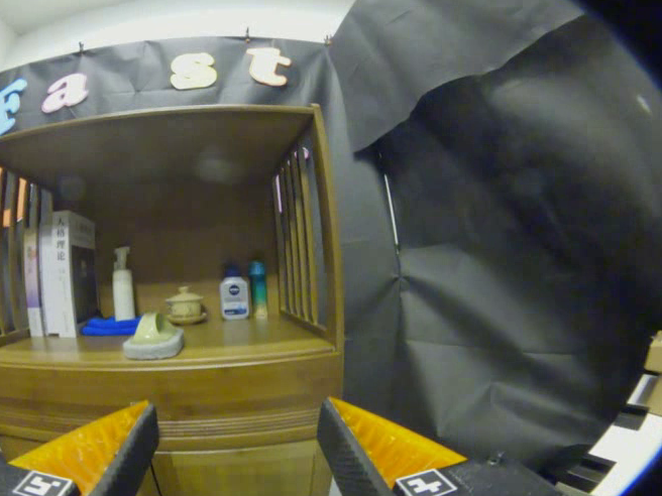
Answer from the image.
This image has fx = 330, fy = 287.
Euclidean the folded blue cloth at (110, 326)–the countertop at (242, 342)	26 centimetres
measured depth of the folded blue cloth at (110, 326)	47 centimetres
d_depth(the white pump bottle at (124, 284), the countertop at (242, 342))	12 centimetres
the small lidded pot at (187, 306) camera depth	59 centimetres
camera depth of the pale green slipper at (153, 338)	34 centimetres
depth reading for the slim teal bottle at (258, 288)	70 centimetres
